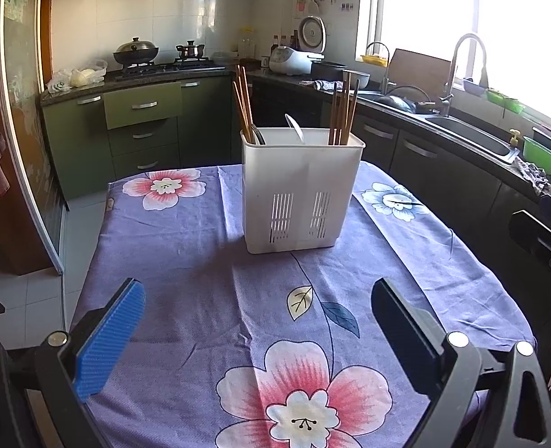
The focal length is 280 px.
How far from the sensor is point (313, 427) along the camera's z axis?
0.198 m

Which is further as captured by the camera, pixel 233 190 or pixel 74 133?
pixel 74 133

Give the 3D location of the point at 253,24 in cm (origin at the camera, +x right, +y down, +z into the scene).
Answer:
(-17.0, -174.8, 197.8)

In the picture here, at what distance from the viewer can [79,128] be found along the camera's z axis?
4.179 feet

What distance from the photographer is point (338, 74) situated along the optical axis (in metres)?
1.271

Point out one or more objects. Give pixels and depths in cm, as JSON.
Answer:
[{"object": "white plastic utensil holder", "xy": [300, 194], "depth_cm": 32.8}, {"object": "floral purple tablecloth", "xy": [215, 270], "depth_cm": 34.5}, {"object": "white spoon", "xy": [296, 128], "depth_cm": 31.5}]

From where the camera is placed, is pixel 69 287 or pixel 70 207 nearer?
pixel 69 287

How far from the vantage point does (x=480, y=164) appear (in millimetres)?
638

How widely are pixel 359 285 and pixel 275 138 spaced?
0.711 feet

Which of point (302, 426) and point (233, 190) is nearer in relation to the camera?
point (302, 426)

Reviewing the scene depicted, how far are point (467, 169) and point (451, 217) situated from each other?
0.171 meters

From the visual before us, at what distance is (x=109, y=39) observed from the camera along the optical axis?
4.729 feet

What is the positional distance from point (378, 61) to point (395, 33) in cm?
25.4

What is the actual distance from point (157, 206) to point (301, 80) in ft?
3.525

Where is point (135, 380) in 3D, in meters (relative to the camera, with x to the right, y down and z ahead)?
(-0.131, 0.155, 0.212)

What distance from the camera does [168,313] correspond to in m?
0.283

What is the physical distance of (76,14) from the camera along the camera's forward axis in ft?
3.807

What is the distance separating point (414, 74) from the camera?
1.162 meters
